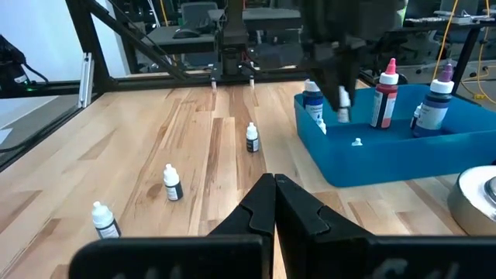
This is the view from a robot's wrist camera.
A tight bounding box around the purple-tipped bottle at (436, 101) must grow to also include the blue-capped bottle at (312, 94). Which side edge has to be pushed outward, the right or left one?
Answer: Left
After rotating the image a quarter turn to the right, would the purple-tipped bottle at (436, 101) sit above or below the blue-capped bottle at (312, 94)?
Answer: Below
